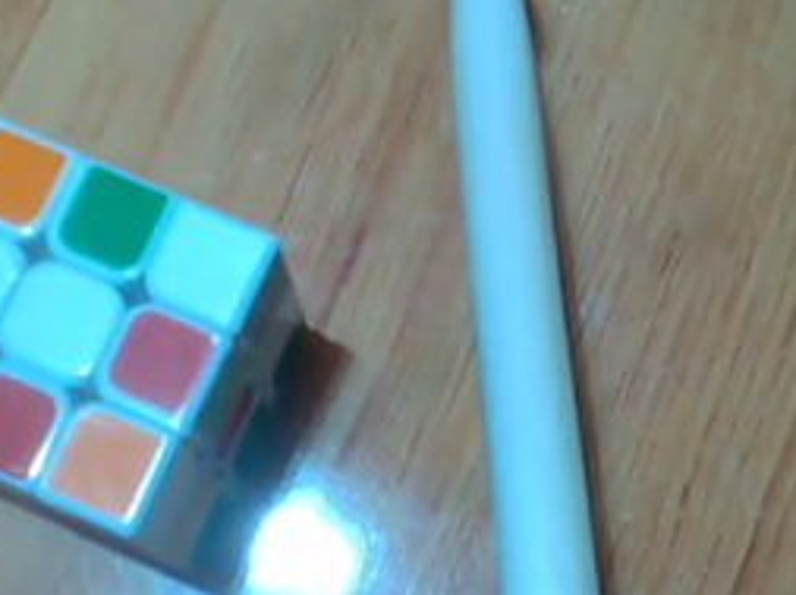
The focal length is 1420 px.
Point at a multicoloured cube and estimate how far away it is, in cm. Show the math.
Position in the image: (92, 332)
Opposite edges: (29, 501), (178, 195)
Size in the image = √((178 - 29)² + (501 - 195)²) = 340 px
Physical size ≈ 5.5 cm
Depth = focal length · physical size / size in the image = 1420 · 5.5 / 340 = 23.0 cm
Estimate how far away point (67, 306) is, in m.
0.232
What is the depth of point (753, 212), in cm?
28.3
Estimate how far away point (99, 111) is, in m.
0.299
